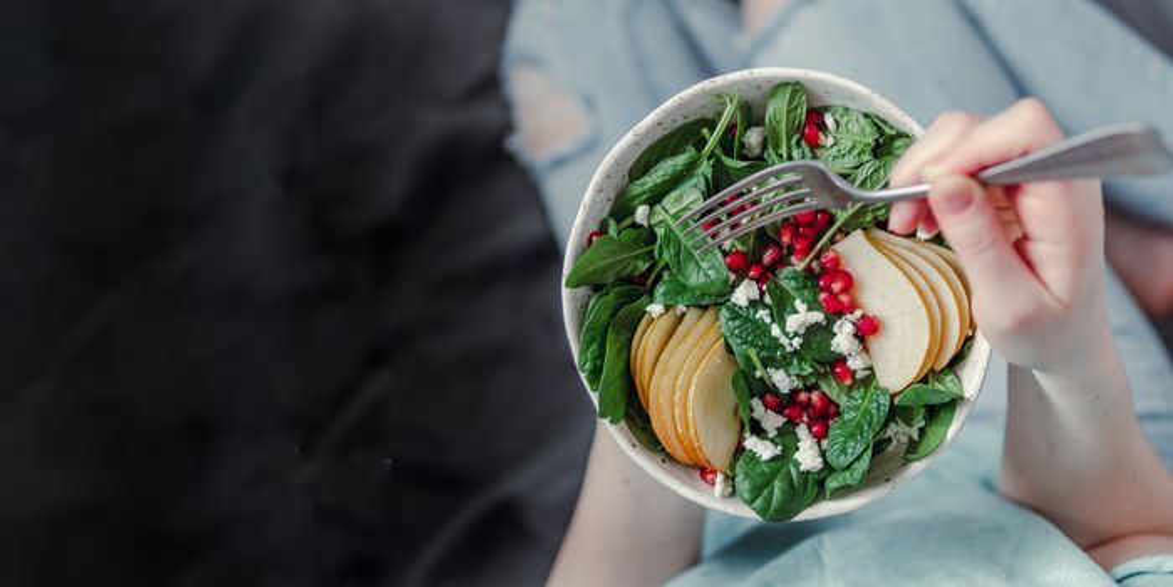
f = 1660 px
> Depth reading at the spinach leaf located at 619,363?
30.6 inches
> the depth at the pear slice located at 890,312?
29.9 inches
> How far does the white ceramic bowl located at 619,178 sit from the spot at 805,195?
4.0 inches
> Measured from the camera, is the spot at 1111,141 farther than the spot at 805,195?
Nope
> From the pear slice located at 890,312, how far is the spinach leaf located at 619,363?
5.0 inches
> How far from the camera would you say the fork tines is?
30.3 inches
